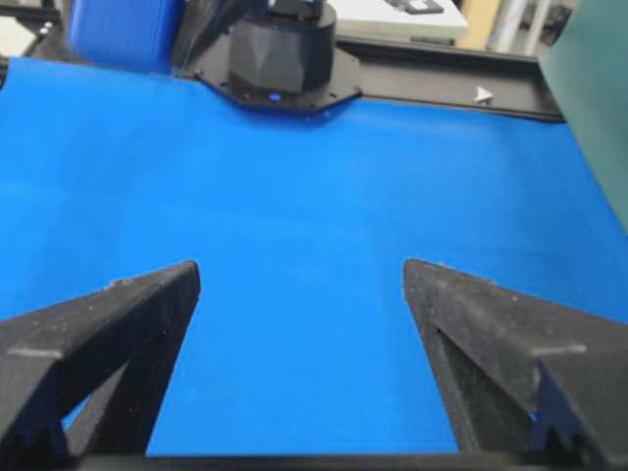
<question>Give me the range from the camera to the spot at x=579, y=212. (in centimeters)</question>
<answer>64.4 cm.</answer>
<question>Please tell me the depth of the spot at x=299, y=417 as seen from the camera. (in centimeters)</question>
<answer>43.6 cm.</answer>
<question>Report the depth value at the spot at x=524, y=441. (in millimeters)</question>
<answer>114 mm.</answer>
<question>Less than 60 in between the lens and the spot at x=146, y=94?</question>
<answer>Yes.</answer>
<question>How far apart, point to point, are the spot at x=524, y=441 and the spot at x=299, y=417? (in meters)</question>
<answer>0.336 m.</answer>
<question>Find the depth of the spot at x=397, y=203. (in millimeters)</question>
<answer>621 mm.</answer>
